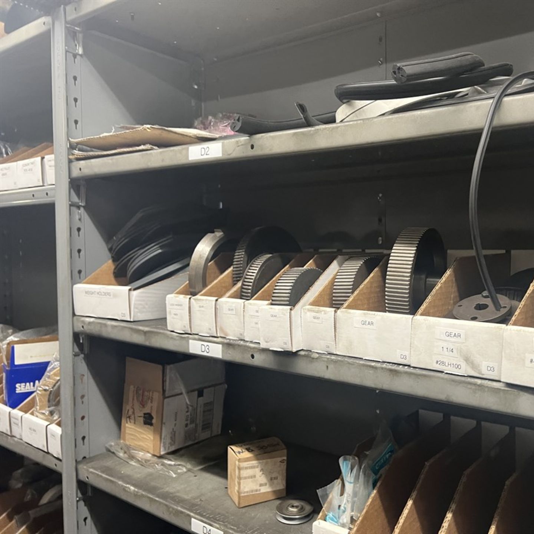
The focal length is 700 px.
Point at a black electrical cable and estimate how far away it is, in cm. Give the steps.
Position in the image: (478, 171)
Edge pixels: (495, 307), (512, 77)
Span in the image = √((512 - 495)² + (307 - 77)²) = 231 px
Real span ≈ 29.2 cm
Distance = focal length · real span / span in the image = 700 · 29.2 / 231 = 88.5 cm
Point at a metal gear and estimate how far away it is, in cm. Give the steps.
Position in the image: (414, 269)
Edge pixels: (397, 312), (429, 228)
Span in the image = √((429 - 397)² + (312 - 228)²) = 90 px
Real span ≈ 13.6 cm
Distance = focal length · real span / span in the image = 700 · 13.6 / 90 = 105.8 cm
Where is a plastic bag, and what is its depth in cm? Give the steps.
Position in the image: (145, 458)
Edge pixels: (106, 445), (184, 472)
Span in the image = √((184 - 106)² + (472 - 445)²) = 83 px
Real span ≈ 17.8 cm
Distance = focal length · real span / span in the image = 700 · 17.8 / 83 = 150.1 cm
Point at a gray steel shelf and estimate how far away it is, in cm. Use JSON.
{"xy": [394, 128], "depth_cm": 96.7}
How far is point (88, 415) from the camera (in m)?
1.50
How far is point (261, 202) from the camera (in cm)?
163.1
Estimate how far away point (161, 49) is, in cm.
162.8
